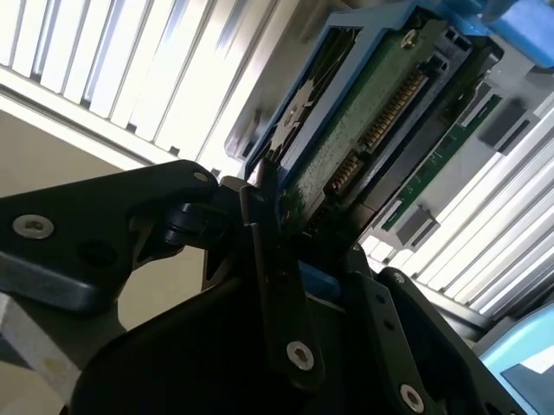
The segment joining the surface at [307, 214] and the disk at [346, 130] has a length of 3 centimetres.
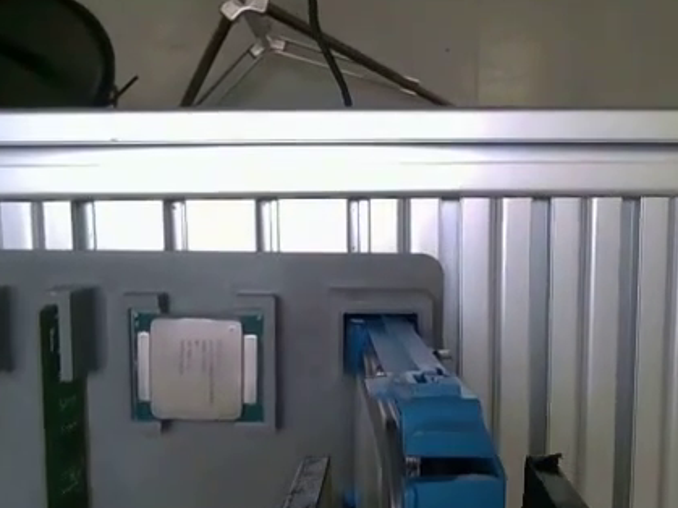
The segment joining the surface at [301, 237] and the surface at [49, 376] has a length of 11 centimetres.
